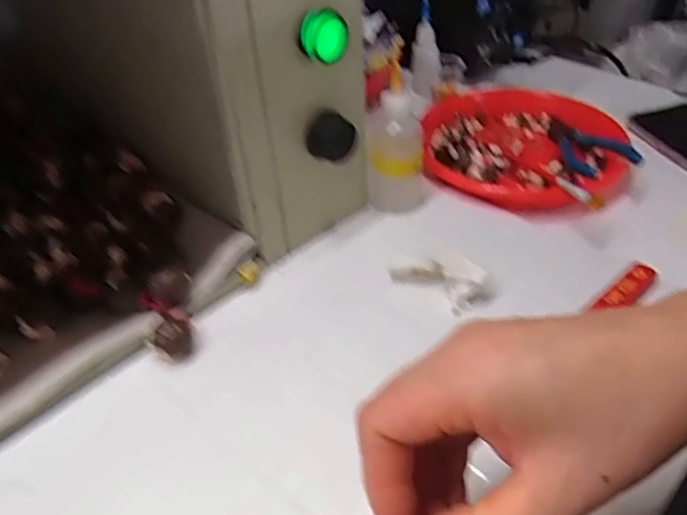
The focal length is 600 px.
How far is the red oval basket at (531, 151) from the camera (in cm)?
51.9
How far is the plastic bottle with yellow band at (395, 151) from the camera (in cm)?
44.4
